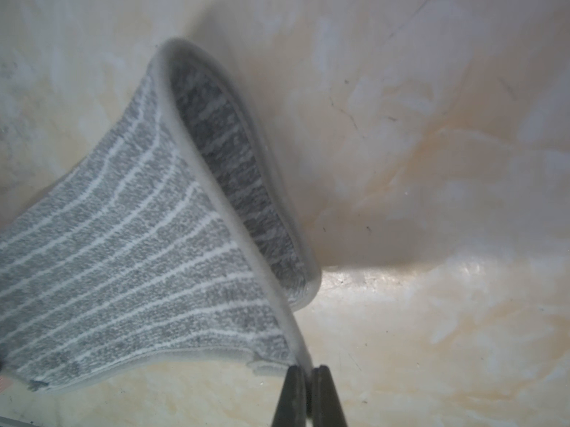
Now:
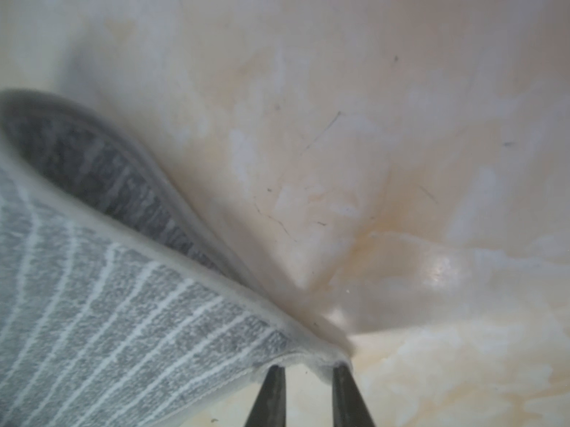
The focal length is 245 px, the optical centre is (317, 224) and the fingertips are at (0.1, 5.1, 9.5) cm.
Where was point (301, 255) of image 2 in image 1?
[366, 153]
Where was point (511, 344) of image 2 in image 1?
[567, 261]
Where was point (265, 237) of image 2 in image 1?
[334, 133]
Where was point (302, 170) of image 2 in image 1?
[382, 60]
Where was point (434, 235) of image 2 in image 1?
[505, 133]
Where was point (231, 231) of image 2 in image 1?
[302, 126]
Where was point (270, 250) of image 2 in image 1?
[337, 147]
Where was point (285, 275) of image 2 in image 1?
[347, 173]
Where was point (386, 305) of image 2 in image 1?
[442, 209]
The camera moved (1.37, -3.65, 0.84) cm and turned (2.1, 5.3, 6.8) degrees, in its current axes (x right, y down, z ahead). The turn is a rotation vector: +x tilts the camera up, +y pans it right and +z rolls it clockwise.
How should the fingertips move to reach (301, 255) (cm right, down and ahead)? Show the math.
Same point in image 1: (366, 153)
Lens distortion: small
With the camera's turn undone = (366, 153) rotated by (-2.1, -5.3, -6.8) degrees = (334, 160)
Parallax in y = 160 - 255 = -95 px
Pixels from centre = 160 - 224 = -64 px
Depth = (focal length * move down - pixels from centre * move ahead) / parallax = (245 * (-3.65) - (-64) * 0.84) / (-95) = (-894.25 - (-53.76)) / (-95) = -840.49 / (-95) = 8.8 cm
Right of the camera = (x - centre x) * depth / focal length = (301 - 317) * 8.8 / 245 = -0.6 cm
Down from the camera = (y - centre y) * depth / focal length = (255 - 224) * 8.8 / 245 = 1.1 cm
Offset = (right, down, depth) - fingertips = (-0.6, 1.1, 8.8) - (0.1, 5.1, 9.5) = (-0.7, -4.0, -0.7) cm
Between the fingers? no
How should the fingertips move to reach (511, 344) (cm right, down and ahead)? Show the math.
Same point in image 1: (567, 261)
Lens distortion: small
With the camera's turn undone = (567, 261) rotated by (-2.1, -5.3, -6.8) degrees = (528, 240)
Parallax in y = 240 - 344 = -104 px
Pixels from centre = 240 - 224 = 16 px
Depth = (focal length * move down - pixels from centre * move ahead) / parallax = (245 * (-3.65) - 16 * 0.84) / (-104) = (-894.25 - 13.44) / (-104) = -907.69 / (-104) = 8.7 cm
Right of the camera ≈ 7.0 cm
Down from the camera ≈ 4.0 cm
Offset = (right, down, depth) - fingertips = (7.0, 4.0, 8.7) - (0.1, 5.1, 9.5) = (6.9, -1.1, -0.8) cm
Between the fingers? no
